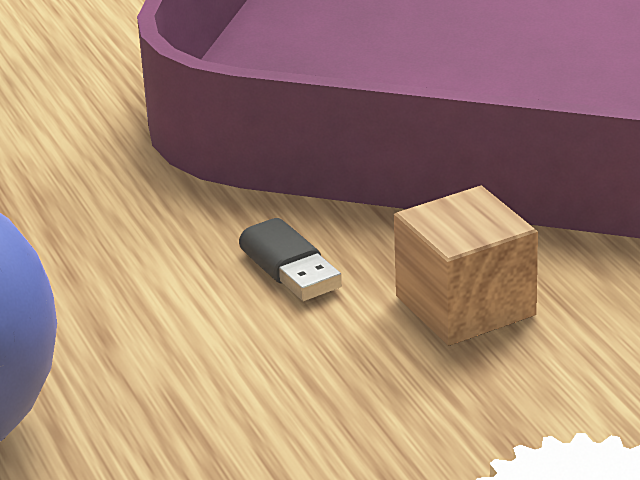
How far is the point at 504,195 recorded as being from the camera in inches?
21.37

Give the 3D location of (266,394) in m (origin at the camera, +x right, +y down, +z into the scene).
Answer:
(-0.013, 0.038, 0.485)

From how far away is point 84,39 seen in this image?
654mm

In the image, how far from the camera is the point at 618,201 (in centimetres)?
53.3

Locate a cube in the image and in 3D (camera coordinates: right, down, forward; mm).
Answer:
(466, 264), at (36, 6, 488)

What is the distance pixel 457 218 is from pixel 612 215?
0.187 feet

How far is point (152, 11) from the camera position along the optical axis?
58.6 cm

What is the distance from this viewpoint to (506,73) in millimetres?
614

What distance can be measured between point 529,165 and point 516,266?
0.05 m

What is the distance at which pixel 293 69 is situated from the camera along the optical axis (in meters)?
0.62

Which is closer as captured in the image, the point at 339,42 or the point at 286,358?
the point at 286,358

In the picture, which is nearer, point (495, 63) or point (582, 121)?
point (582, 121)

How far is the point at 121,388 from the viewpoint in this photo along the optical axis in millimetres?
490

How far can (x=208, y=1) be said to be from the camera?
0.63 meters

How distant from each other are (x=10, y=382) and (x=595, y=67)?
9.78 inches

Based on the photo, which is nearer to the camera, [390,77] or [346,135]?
[346,135]

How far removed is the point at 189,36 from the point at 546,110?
0.14 m

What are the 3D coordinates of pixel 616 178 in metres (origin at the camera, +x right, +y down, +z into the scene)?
(0.079, -0.016, 0.529)
